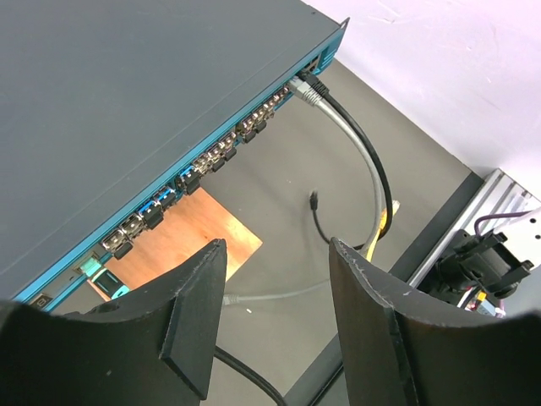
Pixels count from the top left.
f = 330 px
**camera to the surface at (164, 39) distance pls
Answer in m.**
From where the picture was taken, the surface at (164, 39) is about 0.282 meters away.

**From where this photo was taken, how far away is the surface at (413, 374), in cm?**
From the lens, the surface at (413, 374) is about 5.8 centimeters away.

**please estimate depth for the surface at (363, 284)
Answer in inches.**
The range from the camera to the surface at (363, 284) is 3.6 inches.

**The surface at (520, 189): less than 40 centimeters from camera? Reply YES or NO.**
NO.

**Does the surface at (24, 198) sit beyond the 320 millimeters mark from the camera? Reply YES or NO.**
NO.

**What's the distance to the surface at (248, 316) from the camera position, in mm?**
From the lens, the surface at (248, 316) is about 498 millimeters away.

